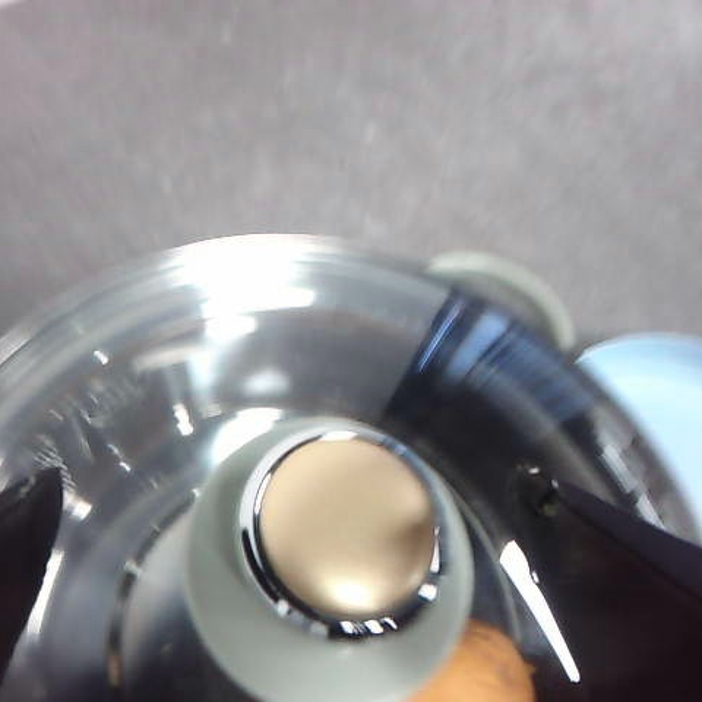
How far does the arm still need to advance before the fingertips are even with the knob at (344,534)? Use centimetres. 0.6 centimetres.
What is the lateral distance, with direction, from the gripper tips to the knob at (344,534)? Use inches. Right 0.5 inches.
